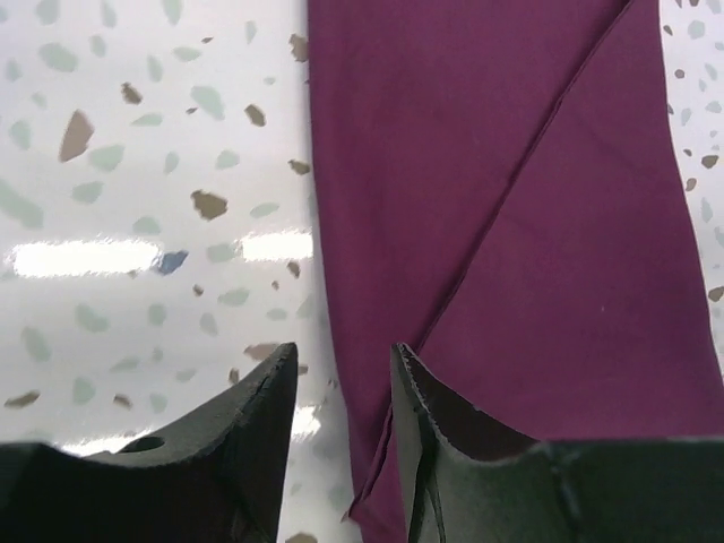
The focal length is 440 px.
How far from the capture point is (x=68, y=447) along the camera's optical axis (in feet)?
0.731

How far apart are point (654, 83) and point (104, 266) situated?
0.398m

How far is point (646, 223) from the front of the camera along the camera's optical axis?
325mm

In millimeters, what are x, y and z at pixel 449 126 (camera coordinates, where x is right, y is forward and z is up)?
(52, 283, 96)

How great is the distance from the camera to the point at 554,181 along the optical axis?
0.306 metres

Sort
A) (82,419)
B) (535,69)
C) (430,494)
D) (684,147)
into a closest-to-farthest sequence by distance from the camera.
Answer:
(430,494), (82,419), (535,69), (684,147)

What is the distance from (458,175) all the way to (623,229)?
0.136 metres

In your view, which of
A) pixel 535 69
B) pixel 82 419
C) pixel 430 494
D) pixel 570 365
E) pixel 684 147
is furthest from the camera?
pixel 684 147

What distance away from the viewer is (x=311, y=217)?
0.260m

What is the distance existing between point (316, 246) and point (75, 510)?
0.227m

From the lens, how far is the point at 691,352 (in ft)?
1.010

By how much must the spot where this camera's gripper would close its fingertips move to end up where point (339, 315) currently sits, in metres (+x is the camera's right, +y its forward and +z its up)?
(-0.009, 0.106, 0.002)

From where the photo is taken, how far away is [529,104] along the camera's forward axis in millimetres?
303

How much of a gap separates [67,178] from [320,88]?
144 millimetres

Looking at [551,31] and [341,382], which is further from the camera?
[551,31]

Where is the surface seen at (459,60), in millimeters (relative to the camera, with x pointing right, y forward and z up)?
(59, 286, 140)

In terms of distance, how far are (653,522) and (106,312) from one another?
0.253m

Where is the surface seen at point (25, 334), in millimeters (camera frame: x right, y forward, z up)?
(-172, 218, -30)

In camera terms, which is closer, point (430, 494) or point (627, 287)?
point (430, 494)

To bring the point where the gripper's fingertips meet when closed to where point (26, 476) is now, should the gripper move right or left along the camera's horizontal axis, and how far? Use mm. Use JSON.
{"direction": "left", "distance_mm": 17}

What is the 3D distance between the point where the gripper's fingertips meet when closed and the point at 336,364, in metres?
0.105

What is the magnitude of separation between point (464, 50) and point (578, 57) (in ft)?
0.309

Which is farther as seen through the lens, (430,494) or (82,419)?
(82,419)

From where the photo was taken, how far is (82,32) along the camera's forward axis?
228 millimetres

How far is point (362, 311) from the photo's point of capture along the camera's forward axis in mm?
259

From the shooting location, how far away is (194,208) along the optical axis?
9.53 inches

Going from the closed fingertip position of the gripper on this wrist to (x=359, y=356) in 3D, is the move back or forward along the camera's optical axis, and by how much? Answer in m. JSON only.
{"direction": "forward", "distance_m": 0.103}
